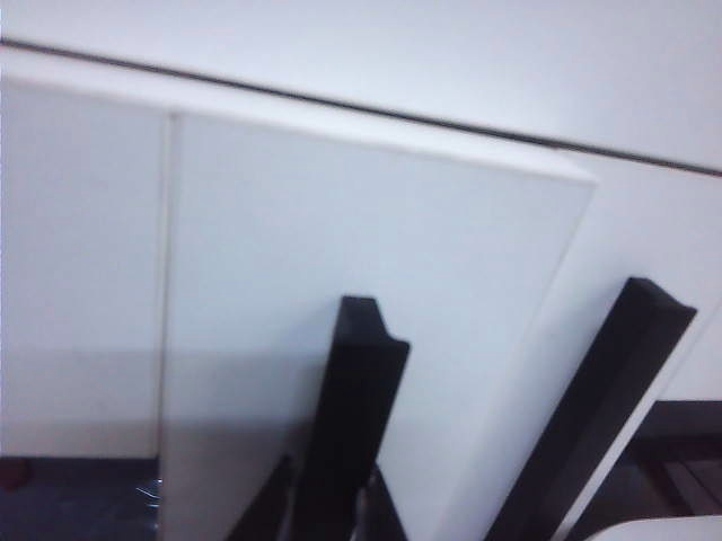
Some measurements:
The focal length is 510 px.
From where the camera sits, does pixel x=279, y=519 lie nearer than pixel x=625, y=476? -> Yes
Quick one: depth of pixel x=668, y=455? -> 19.0 cm
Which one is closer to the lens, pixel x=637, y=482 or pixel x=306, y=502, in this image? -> Pixel x=306, y=502
